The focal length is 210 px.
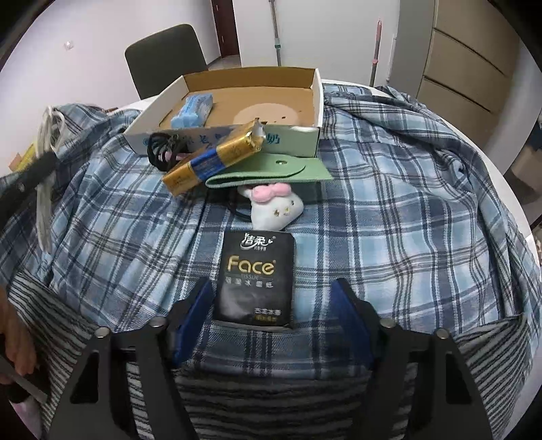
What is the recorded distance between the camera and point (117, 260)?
0.158 meters

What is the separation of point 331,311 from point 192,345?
0.301 feet

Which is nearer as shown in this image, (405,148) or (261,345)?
(261,345)

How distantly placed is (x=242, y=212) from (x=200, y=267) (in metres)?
0.058

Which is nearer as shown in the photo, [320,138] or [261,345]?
[261,345]

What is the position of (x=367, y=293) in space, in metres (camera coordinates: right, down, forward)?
(0.068, 0.047, 0.128)

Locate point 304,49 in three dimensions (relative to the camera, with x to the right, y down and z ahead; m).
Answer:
(0.202, -1.052, 0.895)

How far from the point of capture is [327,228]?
0.530ft

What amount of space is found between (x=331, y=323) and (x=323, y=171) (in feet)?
0.384

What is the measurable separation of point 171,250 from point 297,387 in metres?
0.139

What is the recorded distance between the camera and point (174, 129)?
0.610 feet

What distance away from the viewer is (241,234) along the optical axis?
0.452ft

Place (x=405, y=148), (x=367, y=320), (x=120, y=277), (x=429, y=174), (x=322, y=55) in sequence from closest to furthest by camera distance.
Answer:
(x=367, y=320)
(x=120, y=277)
(x=429, y=174)
(x=405, y=148)
(x=322, y=55)

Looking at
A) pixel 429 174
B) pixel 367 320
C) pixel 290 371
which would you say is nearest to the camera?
pixel 367 320

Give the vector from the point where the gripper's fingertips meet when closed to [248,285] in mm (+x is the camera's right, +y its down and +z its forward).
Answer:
(-14, -1, -9)

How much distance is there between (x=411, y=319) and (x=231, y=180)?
6.86 inches

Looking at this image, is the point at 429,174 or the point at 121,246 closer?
the point at 121,246

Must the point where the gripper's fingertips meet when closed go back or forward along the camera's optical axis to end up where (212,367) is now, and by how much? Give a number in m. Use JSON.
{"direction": "back", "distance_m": 0.026}

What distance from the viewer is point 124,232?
0.565 feet

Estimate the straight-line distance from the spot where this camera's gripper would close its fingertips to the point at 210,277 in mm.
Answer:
49

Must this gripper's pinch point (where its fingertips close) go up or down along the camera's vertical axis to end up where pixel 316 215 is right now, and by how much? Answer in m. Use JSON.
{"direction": "up", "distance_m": 0.045}

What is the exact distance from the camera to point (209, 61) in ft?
8.513

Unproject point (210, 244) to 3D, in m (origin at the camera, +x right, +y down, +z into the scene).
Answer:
(-0.048, 0.014, 0.161)

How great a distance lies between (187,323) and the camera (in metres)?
0.075

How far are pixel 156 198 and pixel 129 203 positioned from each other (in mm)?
39

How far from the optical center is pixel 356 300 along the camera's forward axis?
89 mm

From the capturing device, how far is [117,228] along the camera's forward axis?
0.176m
